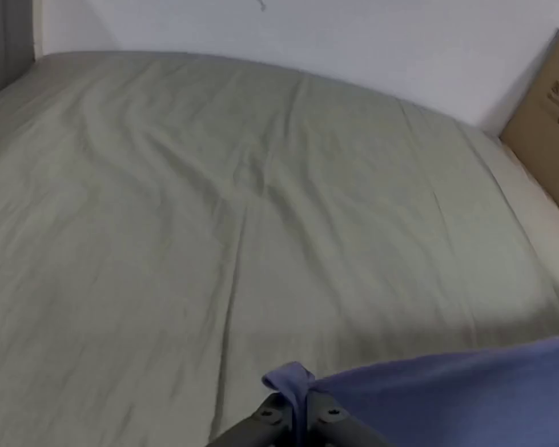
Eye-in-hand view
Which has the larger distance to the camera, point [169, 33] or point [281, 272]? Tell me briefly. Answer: Farther: point [169, 33]
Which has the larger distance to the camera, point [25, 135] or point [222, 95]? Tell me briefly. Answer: Farther: point [222, 95]
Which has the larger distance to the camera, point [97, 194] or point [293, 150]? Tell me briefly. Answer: Farther: point [293, 150]
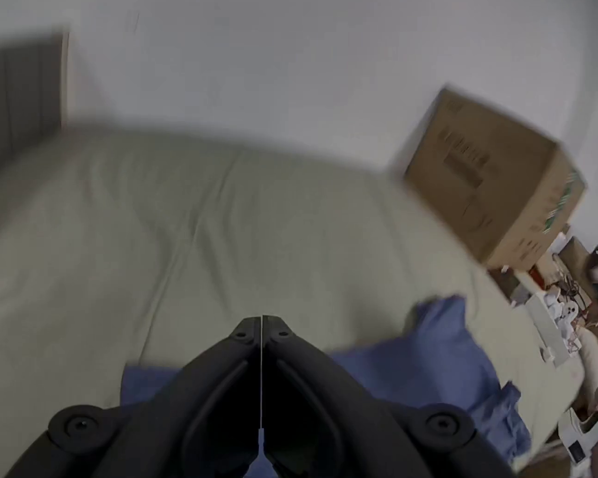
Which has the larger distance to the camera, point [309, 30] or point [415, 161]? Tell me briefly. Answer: Farther: point [415, 161]
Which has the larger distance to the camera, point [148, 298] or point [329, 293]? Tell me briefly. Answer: Farther: point [329, 293]
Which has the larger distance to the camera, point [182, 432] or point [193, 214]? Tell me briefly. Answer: Farther: point [193, 214]
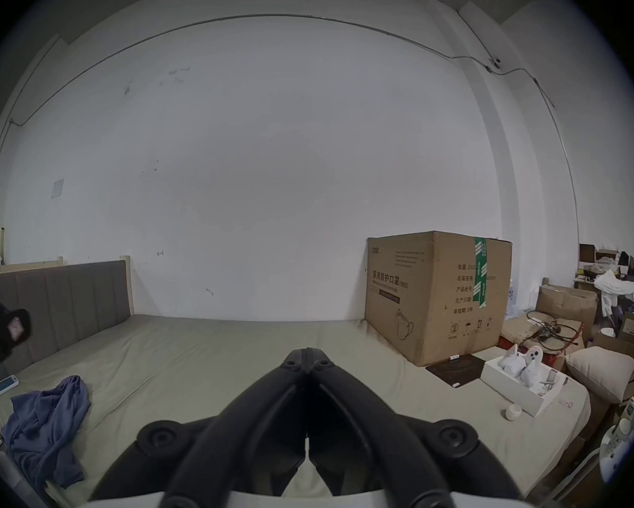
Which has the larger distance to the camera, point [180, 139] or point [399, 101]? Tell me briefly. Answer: Farther: point [399, 101]
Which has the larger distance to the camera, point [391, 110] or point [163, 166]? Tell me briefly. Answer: Farther: point [391, 110]
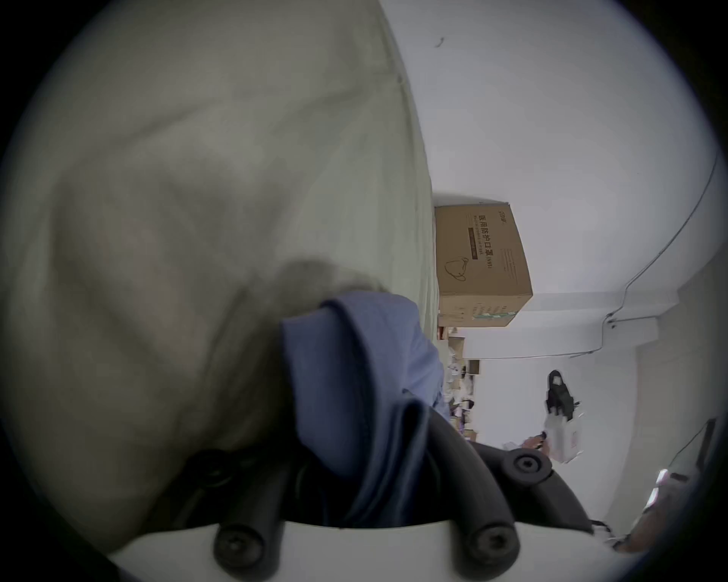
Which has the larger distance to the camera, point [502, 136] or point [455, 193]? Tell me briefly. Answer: Farther: point [455, 193]
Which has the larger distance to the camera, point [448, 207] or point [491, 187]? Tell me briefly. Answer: Farther: point [448, 207]
